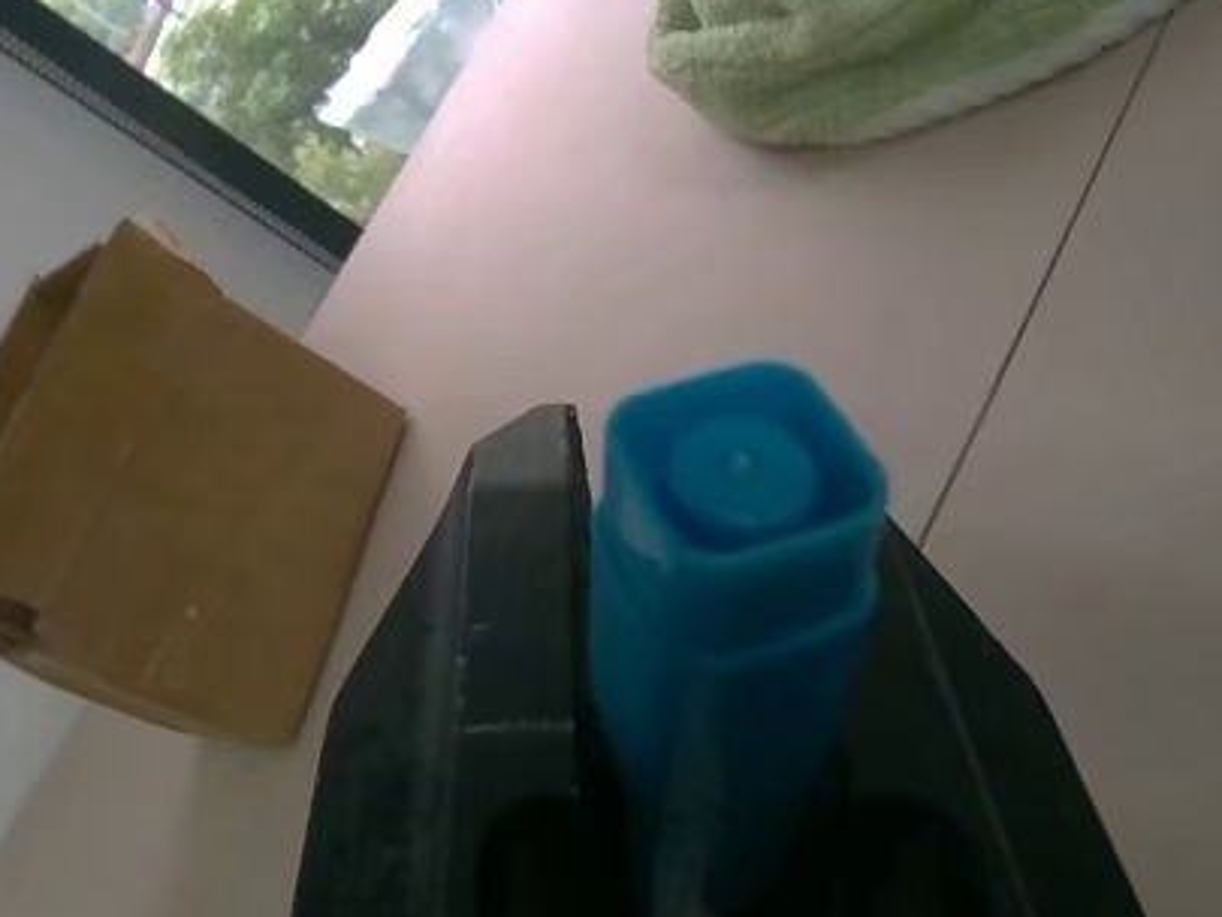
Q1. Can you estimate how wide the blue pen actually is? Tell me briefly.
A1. roughly 1.3 centimeters

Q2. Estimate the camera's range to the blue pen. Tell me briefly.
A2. 5.7 centimeters or so.

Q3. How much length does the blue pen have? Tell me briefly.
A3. Approximately 3.0 centimeters.

